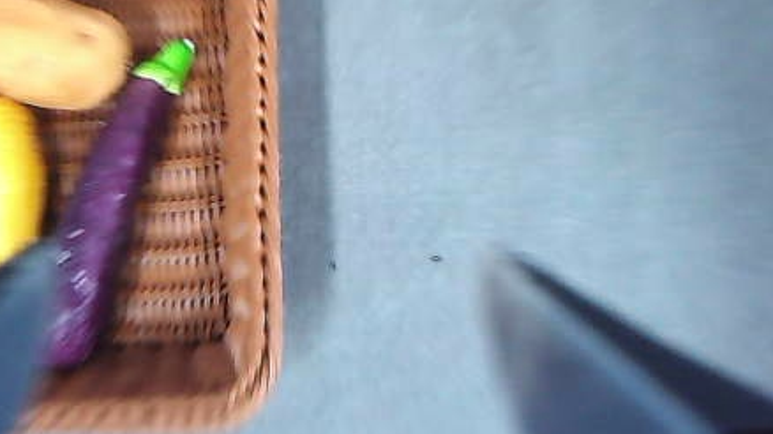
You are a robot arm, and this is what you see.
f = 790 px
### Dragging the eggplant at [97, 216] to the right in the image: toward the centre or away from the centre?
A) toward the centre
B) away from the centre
A) toward the centre

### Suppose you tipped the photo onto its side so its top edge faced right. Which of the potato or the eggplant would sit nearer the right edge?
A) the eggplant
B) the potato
B) the potato

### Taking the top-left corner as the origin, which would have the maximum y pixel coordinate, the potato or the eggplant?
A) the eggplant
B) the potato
A) the eggplant

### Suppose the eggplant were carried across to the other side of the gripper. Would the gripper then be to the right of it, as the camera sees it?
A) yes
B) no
B) no

